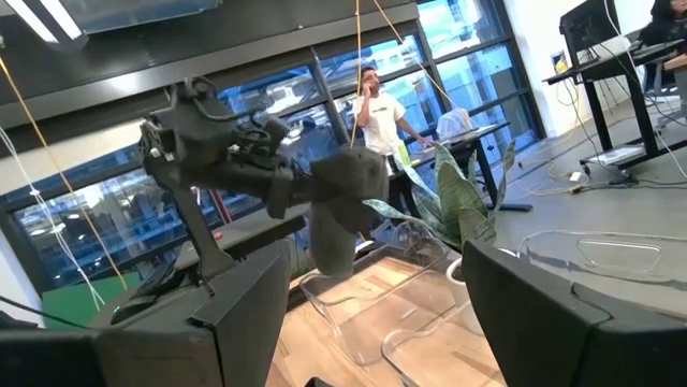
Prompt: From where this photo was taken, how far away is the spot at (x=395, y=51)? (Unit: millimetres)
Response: about 4132 mm

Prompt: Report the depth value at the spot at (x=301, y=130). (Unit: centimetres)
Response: about 372.2 cm

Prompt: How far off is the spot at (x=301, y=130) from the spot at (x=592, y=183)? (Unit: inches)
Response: about 110.0 in

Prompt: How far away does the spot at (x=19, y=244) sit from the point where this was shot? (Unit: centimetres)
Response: about 302.8 cm

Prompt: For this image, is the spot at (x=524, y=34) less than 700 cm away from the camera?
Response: yep

